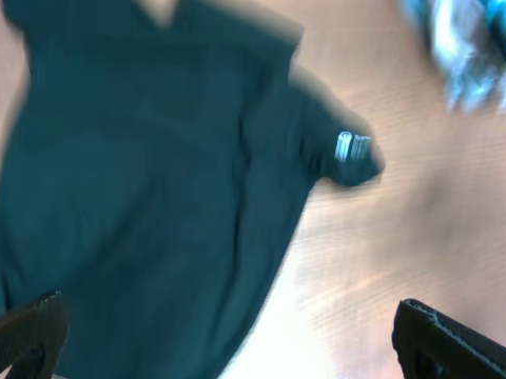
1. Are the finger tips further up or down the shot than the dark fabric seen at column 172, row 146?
Down.
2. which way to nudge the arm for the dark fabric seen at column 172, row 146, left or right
Left.
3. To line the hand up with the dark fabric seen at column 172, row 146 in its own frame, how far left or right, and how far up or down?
8.7 cm left, 8.5 cm down.
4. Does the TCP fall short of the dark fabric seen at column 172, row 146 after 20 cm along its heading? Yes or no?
Yes.
